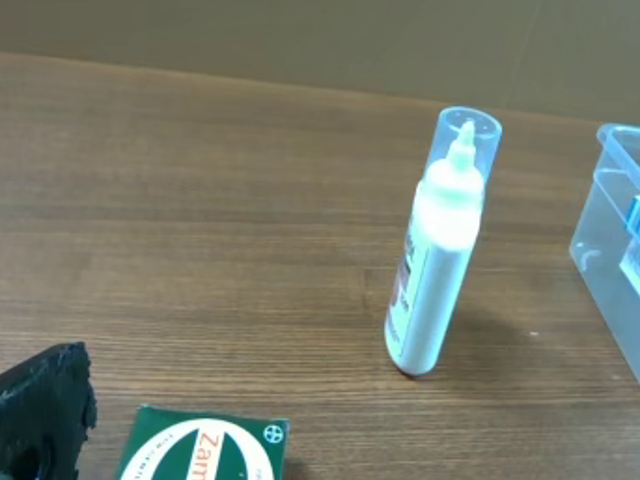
Estimate the actual length of the white bottle at (x=450, y=193). In cm, please. Number only. Answer: 14.0
Does the white bottle at (x=450, y=193) stretch wider than 7 cm? (Y/N) Answer: N
How far from the camera would you say the white bottle at (x=450, y=193) is (cm)? Number only. Answer: 27.5
What's the as-the-crow-flies distance from the green pack at (x=196, y=454) to the white bottle at (x=450, y=193) (cm)? Number only. Answer: 14.7
